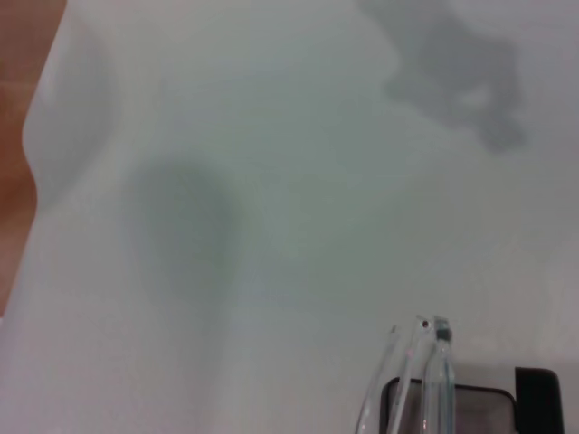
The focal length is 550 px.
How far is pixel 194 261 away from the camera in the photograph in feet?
1.022

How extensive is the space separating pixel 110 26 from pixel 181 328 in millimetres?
223

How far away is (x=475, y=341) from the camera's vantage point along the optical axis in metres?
0.288

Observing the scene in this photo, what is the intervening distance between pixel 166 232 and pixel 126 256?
1.01 inches

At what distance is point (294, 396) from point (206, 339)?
55 millimetres

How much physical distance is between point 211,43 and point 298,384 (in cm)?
23.4

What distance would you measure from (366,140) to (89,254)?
0.178m

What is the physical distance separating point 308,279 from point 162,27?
0.210 metres

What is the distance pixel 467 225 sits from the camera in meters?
0.316

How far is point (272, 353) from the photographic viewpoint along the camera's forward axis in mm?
290

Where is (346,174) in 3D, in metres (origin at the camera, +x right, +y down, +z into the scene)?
(0.030, -0.026, 0.330)

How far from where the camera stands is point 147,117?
13.82 inches

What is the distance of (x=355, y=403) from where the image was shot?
28.0 centimetres

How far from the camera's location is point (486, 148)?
1.106 ft

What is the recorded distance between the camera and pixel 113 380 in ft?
0.938

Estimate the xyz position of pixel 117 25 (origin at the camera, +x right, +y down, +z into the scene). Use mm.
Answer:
(-124, -134, 385)

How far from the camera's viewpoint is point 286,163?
1.100 ft

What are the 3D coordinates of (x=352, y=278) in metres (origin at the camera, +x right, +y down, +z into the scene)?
(0.032, 0.034, 0.305)
